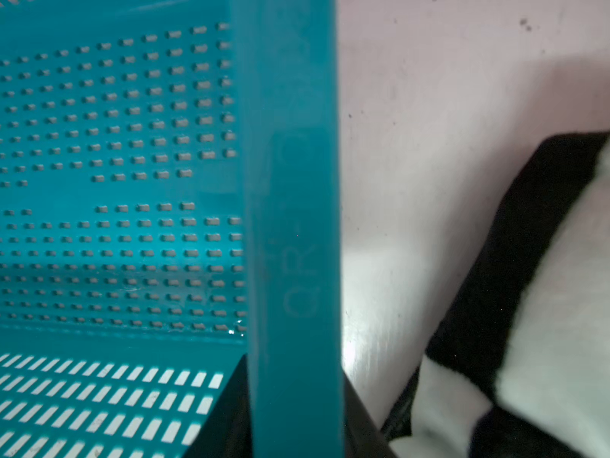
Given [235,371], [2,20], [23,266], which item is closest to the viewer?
[235,371]

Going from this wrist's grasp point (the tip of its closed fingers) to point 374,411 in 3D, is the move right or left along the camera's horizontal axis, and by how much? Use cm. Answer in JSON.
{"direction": "right", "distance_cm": 2.5}

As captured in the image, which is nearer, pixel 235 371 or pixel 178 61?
pixel 235 371

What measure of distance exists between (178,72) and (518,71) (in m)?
0.159

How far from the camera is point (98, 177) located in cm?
13.3

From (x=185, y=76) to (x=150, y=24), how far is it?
0.096 feet

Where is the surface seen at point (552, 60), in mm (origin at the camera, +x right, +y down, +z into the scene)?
(108, -69, 120)

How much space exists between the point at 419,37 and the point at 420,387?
0.531ft

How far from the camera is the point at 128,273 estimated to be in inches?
5.49

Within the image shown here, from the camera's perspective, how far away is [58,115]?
0.129 meters

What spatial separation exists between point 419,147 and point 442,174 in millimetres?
17

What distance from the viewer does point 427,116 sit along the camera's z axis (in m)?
0.128

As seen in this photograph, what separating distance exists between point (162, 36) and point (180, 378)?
159mm

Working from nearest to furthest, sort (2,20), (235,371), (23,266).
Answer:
(235,371) → (2,20) → (23,266)

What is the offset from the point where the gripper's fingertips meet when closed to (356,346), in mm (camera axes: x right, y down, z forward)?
(36, 14, 54)

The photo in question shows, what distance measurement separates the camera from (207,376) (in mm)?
123

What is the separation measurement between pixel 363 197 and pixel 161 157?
108 mm

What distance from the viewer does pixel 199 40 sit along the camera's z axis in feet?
0.394

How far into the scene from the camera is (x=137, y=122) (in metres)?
0.128

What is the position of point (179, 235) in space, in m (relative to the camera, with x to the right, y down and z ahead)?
(-0.069, 0.003, 0.135)

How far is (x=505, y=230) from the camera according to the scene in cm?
12.5

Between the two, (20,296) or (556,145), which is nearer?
(556,145)

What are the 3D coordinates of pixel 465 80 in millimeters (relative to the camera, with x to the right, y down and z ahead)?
(74, -65, 125)

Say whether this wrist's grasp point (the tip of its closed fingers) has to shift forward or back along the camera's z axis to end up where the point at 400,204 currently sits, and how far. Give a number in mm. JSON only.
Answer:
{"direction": "forward", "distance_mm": 40}

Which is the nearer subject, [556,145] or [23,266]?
[556,145]

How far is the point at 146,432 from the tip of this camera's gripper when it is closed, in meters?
0.067

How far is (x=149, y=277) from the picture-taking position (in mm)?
139
